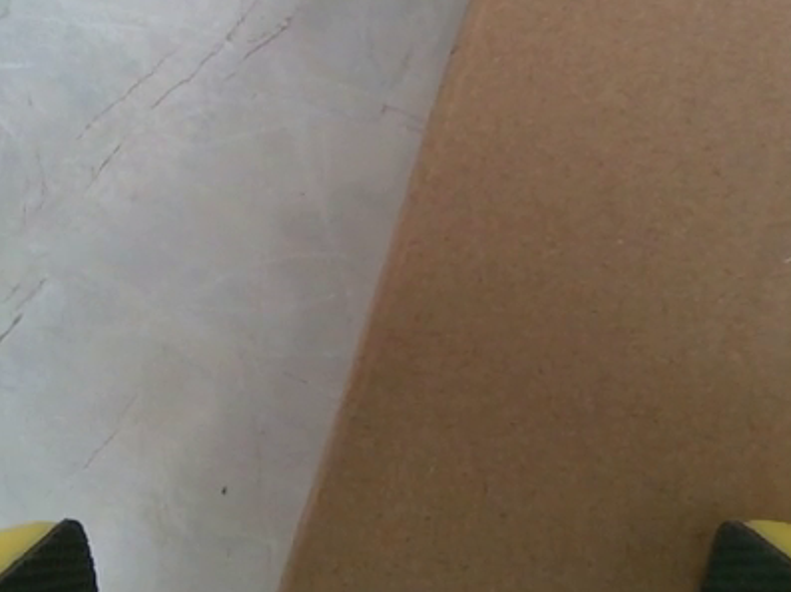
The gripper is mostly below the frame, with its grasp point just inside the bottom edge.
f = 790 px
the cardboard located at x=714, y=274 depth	106 mm.
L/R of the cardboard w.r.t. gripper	Right.
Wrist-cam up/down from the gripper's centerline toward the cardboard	Up.
